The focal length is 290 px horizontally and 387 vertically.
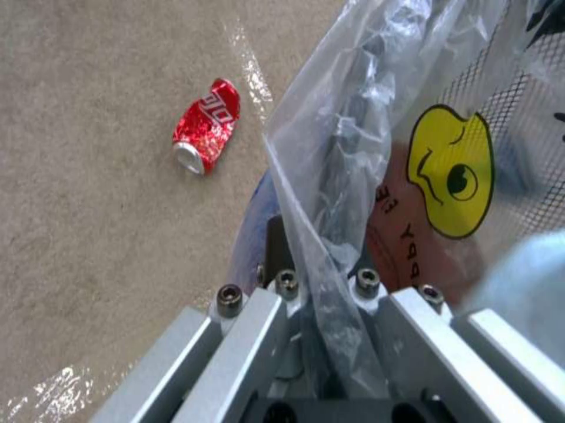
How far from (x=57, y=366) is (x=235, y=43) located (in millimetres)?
486

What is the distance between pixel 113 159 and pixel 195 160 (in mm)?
123

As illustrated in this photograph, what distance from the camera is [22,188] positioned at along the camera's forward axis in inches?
15.16

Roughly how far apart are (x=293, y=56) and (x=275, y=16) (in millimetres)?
88

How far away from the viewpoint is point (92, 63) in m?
0.469

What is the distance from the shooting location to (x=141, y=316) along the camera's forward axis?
0.381m

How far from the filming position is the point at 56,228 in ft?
1.254

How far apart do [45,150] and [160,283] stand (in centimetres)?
22.1

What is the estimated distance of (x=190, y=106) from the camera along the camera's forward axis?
45.1cm

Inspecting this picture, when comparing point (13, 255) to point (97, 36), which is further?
point (97, 36)

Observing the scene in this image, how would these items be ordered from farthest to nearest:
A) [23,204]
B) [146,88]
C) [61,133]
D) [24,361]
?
1. [146,88]
2. [61,133]
3. [23,204]
4. [24,361]

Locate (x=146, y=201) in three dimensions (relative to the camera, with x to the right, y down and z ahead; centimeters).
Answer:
(-20.3, -1.1, 42.7)

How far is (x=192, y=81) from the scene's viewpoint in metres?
0.515

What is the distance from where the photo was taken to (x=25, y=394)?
0.325 meters

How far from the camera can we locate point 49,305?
1.166 feet

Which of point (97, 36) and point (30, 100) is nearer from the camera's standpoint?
point (30, 100)

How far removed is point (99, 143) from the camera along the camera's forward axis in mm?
433

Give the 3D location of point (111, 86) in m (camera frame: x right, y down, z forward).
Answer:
(-0.280, -0.154, 0.467)

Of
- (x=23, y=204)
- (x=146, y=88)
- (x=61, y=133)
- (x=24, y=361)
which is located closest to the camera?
(x=24, y=361)

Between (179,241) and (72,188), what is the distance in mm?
158

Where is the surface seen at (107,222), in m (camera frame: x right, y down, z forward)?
(-0.247, 0.012, 0.403)
